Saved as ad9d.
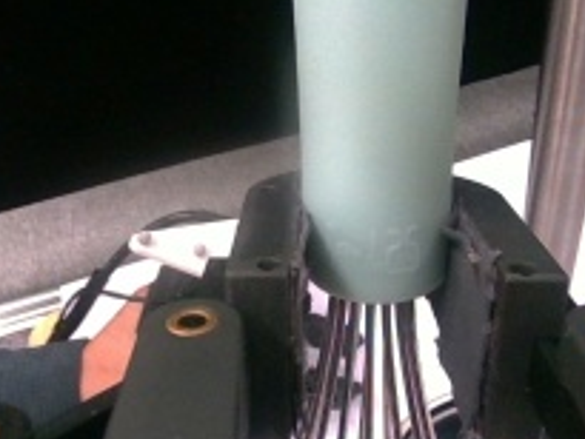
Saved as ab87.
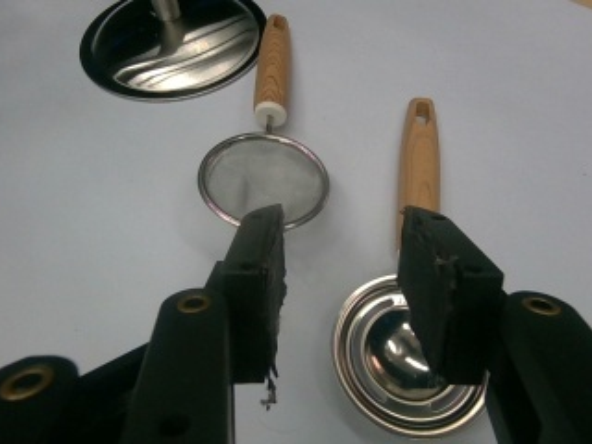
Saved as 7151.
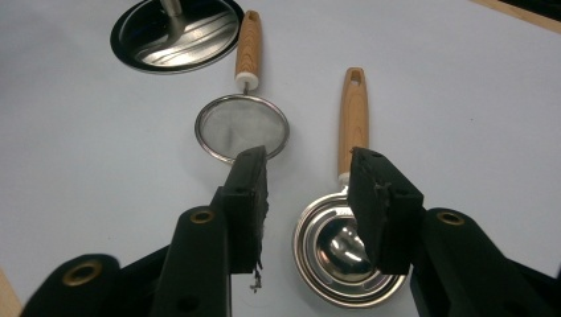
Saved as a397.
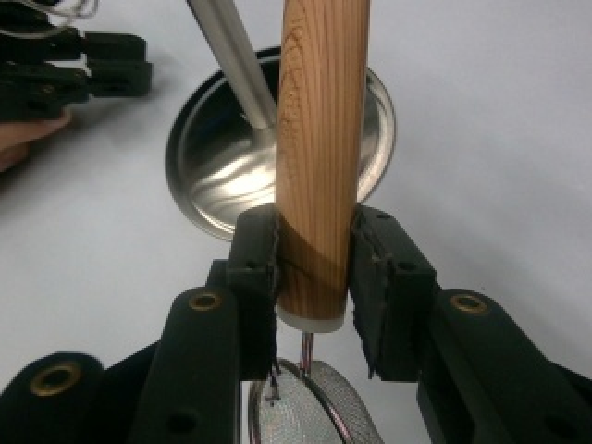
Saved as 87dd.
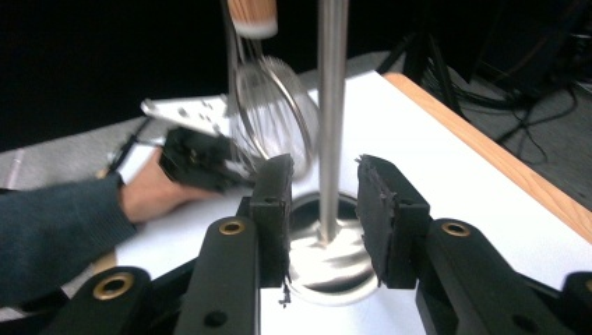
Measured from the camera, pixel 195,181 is 33.8 centimeters away.
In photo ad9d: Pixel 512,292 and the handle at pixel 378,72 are 3.2 centimeters apart.
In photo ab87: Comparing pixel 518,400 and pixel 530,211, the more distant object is pixel 530,211.
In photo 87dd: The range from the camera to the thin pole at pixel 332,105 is 20.6 centimeters.
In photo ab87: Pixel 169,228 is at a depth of 23.3 centimeters.
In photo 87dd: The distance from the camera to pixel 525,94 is 138.3 centimeters.
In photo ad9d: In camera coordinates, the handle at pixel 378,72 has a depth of 8.0 centimeters.
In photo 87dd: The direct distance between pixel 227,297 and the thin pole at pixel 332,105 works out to 17.2 centimeters.
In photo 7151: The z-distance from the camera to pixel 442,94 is 26.5 centimeters.
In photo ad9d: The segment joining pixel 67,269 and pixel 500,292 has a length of 150.2 centimeters.
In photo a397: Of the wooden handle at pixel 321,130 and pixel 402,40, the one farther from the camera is pixel 402,40.
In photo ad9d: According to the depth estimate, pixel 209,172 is 164.2 centimeters from the camera.
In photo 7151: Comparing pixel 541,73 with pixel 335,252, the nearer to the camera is pixel 335,252.
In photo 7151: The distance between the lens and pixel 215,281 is 5.4 centimeters.
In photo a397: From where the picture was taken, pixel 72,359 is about 5.8 centimeters away.
